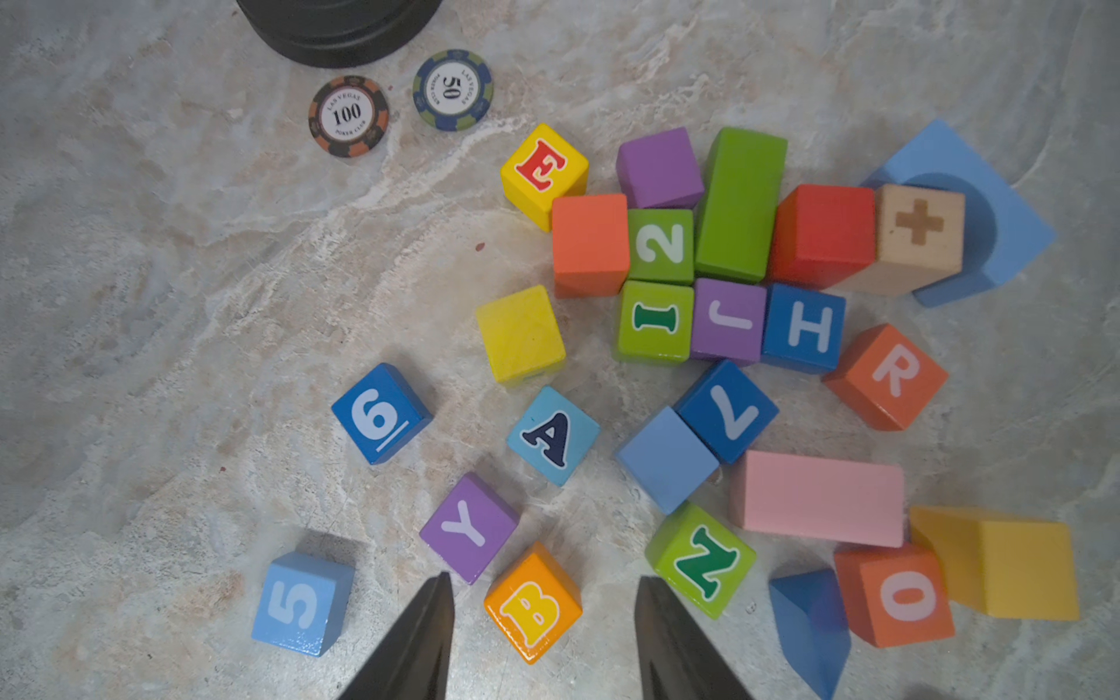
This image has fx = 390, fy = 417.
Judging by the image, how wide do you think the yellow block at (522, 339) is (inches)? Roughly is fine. Edge to edge, the yellow block at (522, 339) spans 1 inch.
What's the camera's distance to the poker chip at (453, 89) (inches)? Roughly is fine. The camera sees the poker chip at (453, 89) at a depth of 8 inches.
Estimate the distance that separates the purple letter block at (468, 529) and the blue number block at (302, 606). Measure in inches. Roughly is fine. Taking depth into account, the purple letter block at (468, 529) and the blue number block at (302, 606) are 3 inches apart.
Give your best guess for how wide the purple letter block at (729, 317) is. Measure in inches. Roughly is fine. For the purple letter block at (729, 317), the width is 1 inch.
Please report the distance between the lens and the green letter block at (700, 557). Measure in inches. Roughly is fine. Along the camera's viewing axis, the green letter block at (700, 557) is 6 inches out.
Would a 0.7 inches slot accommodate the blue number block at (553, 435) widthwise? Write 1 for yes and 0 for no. 0
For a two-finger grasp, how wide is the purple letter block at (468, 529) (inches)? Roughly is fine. The real width of the purple letter block at (468, 529) is roughly 1 inch.
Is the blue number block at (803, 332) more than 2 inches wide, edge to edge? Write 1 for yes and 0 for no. 0
